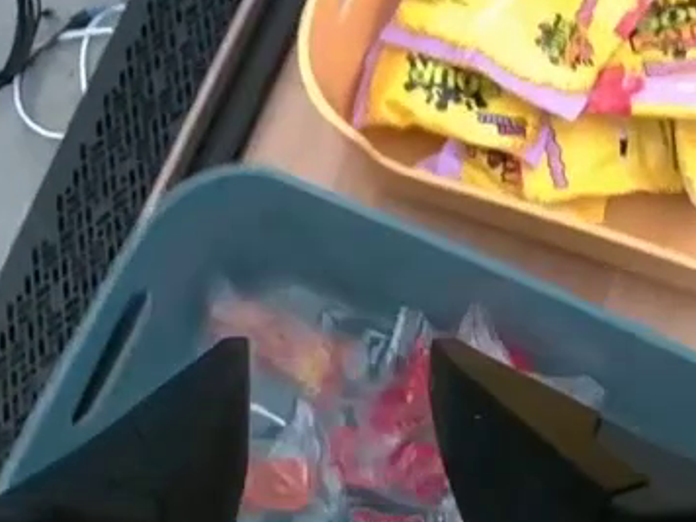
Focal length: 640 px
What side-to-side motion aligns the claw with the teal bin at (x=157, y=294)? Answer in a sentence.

With respect to the gripper tips, the lateral displacement of the teal bin at (x=157, y=294) is 55 millimeters left.

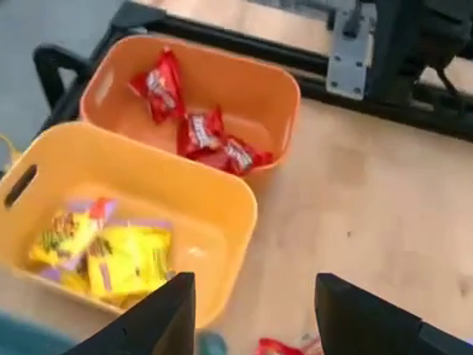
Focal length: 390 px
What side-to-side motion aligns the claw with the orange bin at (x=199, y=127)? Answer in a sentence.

With respect to the gripper tips, the lateral displacement of the orange bin at (x=199, y=127) is 44 millimeters left.

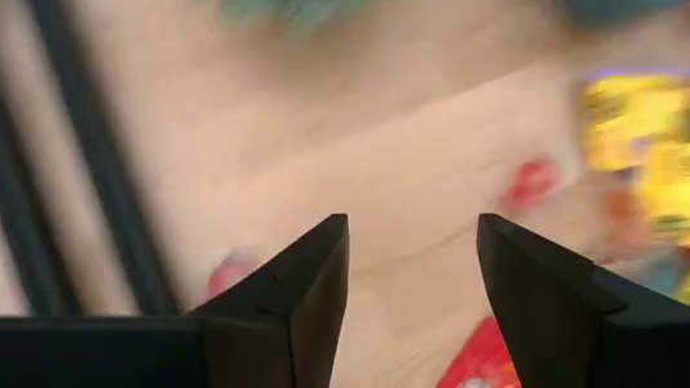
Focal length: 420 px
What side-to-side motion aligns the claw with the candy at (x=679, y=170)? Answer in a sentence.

With respect to the gripper tips, the lateral displacement of the candy at (x=679, y=170) is 206 millimeters right.

